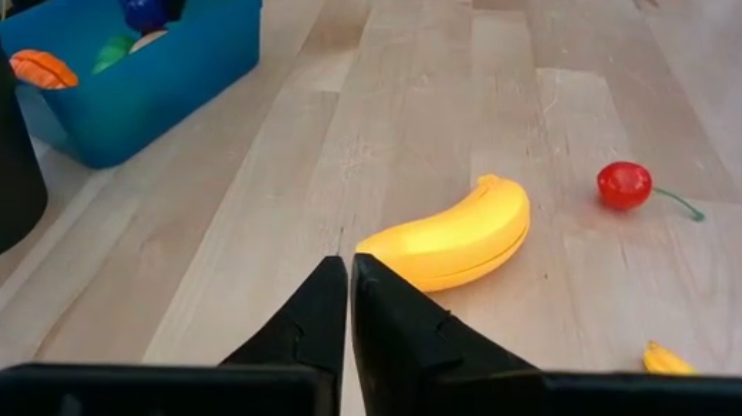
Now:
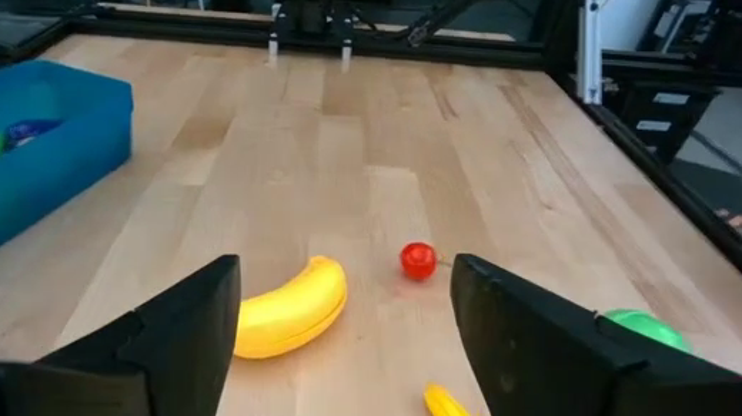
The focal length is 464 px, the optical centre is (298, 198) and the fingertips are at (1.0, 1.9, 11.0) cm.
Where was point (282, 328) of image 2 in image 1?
[451, 259]
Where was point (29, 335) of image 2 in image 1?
[167, 247]
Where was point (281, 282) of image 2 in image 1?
[447, 205]
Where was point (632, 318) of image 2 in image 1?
out of view
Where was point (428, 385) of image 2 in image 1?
[648, 347]
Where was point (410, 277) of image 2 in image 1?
[609, 205]
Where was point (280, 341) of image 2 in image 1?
[448, 274]
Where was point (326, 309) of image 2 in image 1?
[506, 240]
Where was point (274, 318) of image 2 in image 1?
[443, 246]
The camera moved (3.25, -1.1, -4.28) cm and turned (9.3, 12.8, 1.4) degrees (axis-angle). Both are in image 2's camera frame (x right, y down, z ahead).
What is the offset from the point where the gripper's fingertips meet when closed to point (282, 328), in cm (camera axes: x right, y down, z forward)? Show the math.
Match in image 1: (451, 259)
Lens distortion: small
Corrected for the turn = (451, 259) rotated by (-9.3, -12.8, -1.4) degrees = (348, 331)
Parallax in x = 348 - 282 = 66 px
Pixels from centre = 348 - 298 = 50 px
Depth = (focal length * move right - pixels from centre * move ahead) / parallax = (464 * 3.25 - 50 * (-4.28)) / 66 = (1508 - (-214)) / 66 = 1722 / 66 = 26.1 cm
Right of the camera = (x - centre x) * depth / focal length = (282 - 298) * 26.1 / 464 = -0.9 cm
Down from the camera = (y - centre y) * depth / focal length = (328 - 198) * 26.1 / 464 = 7.3 cm
From the fingertips = (right, down, depth) - fingertips = (-0.9, 7.3, 26.1) - (1.0, 1.9, 11.0) = (-1.9, 5.4, 15.1) cm
If I closed now, would that point be between the fingertips? no
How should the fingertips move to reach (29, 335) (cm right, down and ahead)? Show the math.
Match in image 1: (167, 247)
Lens distortion: small, but the point shifts too little to triangulate reliably
Estimated depth ≈ 26.6 cm
Right of the camera ≈ -15.6 cm
Down from the camera ≈ 8.0 cm
From the fingertips = (right, down, depth) - fingertips = (-15.6, 8.0, 26.6) - (1.0, 1.9, 11.0) = (-16.6, 6.1, 15.6) cm
If I closed now, would that point be between the fingertips? no
